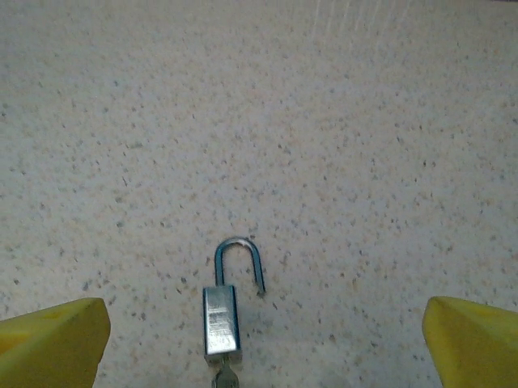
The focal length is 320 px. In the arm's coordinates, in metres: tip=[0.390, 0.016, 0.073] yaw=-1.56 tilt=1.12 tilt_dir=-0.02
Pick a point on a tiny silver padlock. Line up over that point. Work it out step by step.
Tiny silver padlock: pixel (220, 302)
Spot straight below the gripper: (255, 358)
Gap right in the picture ≈ -0.015 m
Gap up in the picture ≈ 0.016 m
Picture right, in the arm's axes = (cos(yaw), sin(yaw)) = (cos(-1.56), sin(-1.56)) = (0.011, -1.000)
Picture up, in the arm's axes = (-sin(yaw), cos(yaw)) = (1.000, 0.011)
Move = gap right · picture right + gap up · picture up = -0.015 · (0.011, -1.000) + 0.016 · (1.000, 0.011) = (0.016, 0.015) m
Goal = tip + move = (0.390, 0.016) + (0.016, 0.015) = (0.406, 0.031) m
Distance to move = √(0.016² + 0.015²) = 0.022 m
Lined up before moving (within 0.02 m)? 0.022 ≥ 0.02, so no
